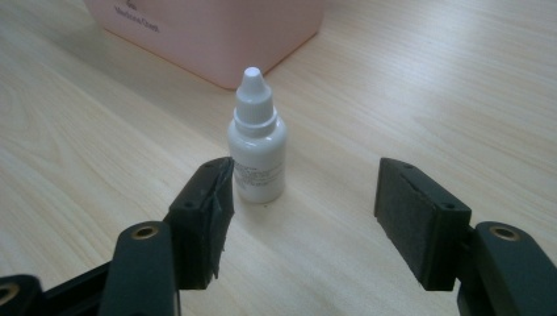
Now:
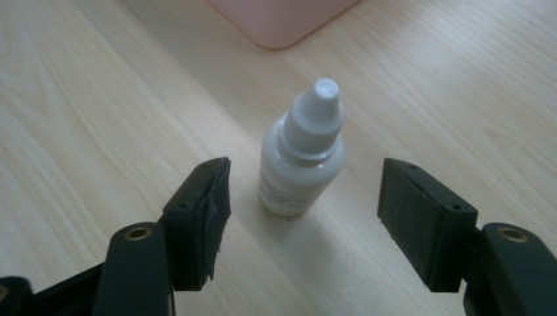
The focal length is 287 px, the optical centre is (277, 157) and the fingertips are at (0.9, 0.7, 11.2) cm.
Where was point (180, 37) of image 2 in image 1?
[162, 95]
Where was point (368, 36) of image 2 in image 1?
[308, 71]
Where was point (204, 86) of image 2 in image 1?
[184, 124]
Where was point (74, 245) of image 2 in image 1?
[88, 255]
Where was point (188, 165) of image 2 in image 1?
[179, 181]
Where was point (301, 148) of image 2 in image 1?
[251, 120]
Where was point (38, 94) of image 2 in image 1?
[53, 151]
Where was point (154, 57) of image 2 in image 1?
[143, 111]
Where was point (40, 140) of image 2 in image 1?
[56, 183]
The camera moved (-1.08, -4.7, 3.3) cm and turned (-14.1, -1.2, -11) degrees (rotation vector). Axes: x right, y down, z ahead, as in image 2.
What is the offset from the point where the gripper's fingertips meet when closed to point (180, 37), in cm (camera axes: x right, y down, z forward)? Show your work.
Match in image 1: (162, 95)
Lens distortion: small
With the camera's turn undone = (162, 95) rotated by (14.1, 1.2, 11) degrees = (180, -7)
Shift in y = -7 − 37 = -44 px
Pixels from centre = -7 − 157 = -164 px
Depth = (focal length × move down − pixels from centre × move ahead) ÷ shift = (287 × (-4.7) − (-164) × 3.3) ÷ (-44) = (-1348.9 − (-541.2)) ÷ (-44) = -807.7 ÷ (-44) = 18.4 cm
Right of the camera = (x − centre x) × depth ÷ focal length = (180 − 277) × 18.4 ÷ 287 = -6.2 cm
Down from the camera = (y − centre y) × depth ÷ focal length = (37 − 157) × 18.4 ÷ 287 = -7.7 cm
From the fingertips = (right, down, depth) − fingertips = (-6.2, -7.7, 18.4) − (0.9, 0.7, 11.2) = (-7.1, -8.4, 7.2) cm
Would closing now pinch that exact spot? no
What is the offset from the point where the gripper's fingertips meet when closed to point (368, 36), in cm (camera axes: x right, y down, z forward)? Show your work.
Match in image 1: (308, 71)
Lens distortion: small
With the camera's turn undone = (308, 71) rotated by (14.1, 1.2, 11) degrees = (343, -4)
Shift in y = -4 − 36 = -40 px
Pixels from centre = -4 − 157 = -161 px
Depth = (focal length × move down − pixels from centre × move ahead) ÷ shift = (287 × (-4.7) − (-161) × 3.3) ÷ (-40) = (-1348.9 − (-531.3)) ÷ (-40) = -817.6 ÷ (-40) = 20.4 cm
Right of the camera ≈ 6.5 cm
Down from the camera ≈ -8.8 cm
From the fingertips = (right, down, depth) − fingertips = (6.5, -8.8, 20.4) − (0.9, 0.7, 11.2) = (5.6, -9.5, 9.2) cm
Would closing now pinch that exact spot? no
